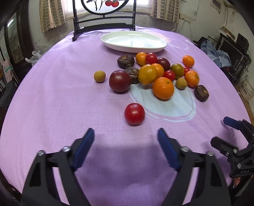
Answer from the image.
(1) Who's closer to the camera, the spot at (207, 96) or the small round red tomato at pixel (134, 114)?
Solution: It's the small round red tomato at pixel (134, 114).
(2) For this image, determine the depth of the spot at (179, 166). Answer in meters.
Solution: 0.055 m, roughly.
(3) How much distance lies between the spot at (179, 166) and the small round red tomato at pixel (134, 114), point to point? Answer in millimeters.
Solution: Looks like 90 mm.
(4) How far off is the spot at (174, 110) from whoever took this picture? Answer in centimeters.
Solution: I'd say 16.5 cm.
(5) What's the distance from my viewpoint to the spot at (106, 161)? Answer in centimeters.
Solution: Approximately 11.5 cm.
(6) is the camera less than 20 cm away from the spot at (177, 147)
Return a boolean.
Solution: true
